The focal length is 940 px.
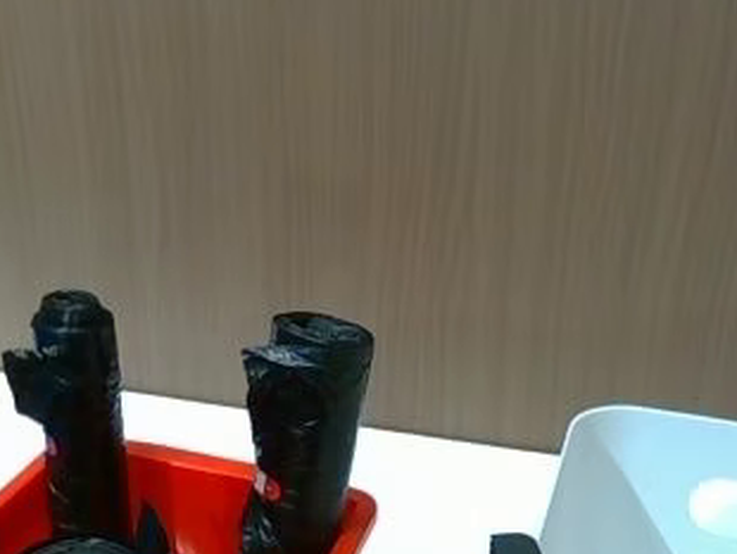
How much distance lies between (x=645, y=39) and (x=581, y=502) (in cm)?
25.7

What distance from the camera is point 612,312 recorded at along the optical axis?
593 millimetres

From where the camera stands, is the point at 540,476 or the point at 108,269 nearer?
the point at 540,476

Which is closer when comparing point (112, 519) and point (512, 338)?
point (112, 519)

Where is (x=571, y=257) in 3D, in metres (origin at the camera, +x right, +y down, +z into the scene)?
(0.123, -0.012, 0.586)

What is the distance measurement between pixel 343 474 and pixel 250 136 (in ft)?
0.87

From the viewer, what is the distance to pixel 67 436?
0.43 metres

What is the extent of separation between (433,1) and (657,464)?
0.28 m

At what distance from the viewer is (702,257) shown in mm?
570

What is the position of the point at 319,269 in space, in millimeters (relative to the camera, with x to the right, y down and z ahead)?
(-33, -5, 624)

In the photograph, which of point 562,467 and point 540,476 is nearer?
point 562,467

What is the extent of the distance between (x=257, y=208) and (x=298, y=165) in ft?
0.14

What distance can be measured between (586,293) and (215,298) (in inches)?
9.70

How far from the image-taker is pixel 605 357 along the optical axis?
1.985ft

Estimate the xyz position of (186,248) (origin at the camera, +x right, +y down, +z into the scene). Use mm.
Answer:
(-126, -20, 639)

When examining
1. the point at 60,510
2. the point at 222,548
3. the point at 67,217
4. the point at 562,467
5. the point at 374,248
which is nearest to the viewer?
the point at 562,467

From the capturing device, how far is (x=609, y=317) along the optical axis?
1.950ft

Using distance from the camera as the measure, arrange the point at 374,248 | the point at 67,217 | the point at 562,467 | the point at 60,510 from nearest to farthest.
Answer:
the point at 562,467 < the point at 60,510 < the point at 374,248 < the point at 67,217

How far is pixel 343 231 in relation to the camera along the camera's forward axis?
0.61 metres

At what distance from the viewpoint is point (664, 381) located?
602 millimetres

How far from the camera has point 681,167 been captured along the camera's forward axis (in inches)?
21.79

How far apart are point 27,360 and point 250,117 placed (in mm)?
239

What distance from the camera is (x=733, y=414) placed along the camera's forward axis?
0.60m
